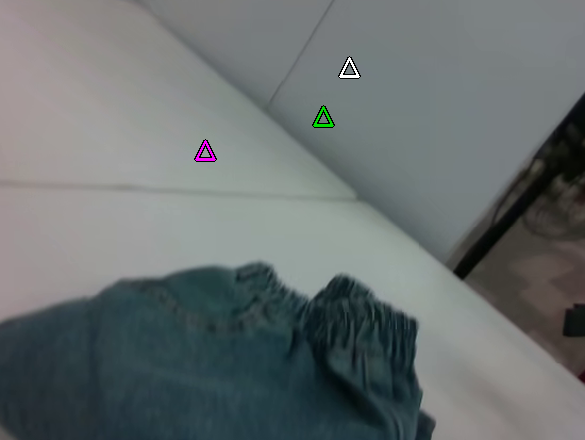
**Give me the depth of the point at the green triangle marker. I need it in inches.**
The depth is 40.0 inches.

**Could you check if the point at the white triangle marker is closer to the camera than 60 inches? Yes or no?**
Yes

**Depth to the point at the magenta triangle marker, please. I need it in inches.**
28.5 inches, roughly.

